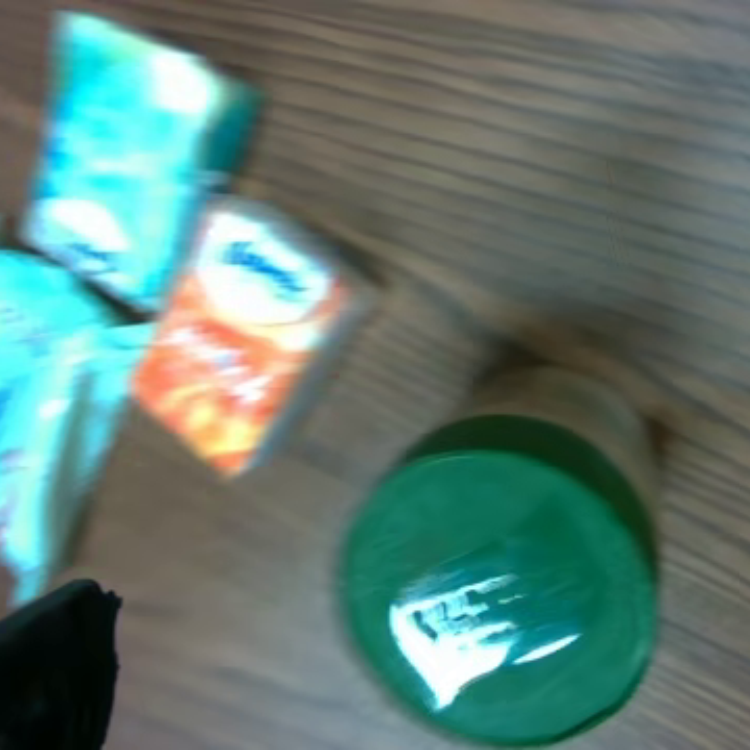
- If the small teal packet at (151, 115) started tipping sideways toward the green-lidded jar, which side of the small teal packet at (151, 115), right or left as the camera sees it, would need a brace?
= right
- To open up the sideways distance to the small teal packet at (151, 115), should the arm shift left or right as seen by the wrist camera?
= right
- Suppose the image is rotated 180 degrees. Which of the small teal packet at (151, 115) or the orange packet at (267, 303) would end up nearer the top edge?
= the orange packet
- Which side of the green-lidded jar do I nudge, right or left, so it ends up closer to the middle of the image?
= right
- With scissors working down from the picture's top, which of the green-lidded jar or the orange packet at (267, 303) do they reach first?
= the orange packet
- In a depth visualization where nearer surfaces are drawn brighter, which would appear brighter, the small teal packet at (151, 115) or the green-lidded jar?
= the green-lidded jar
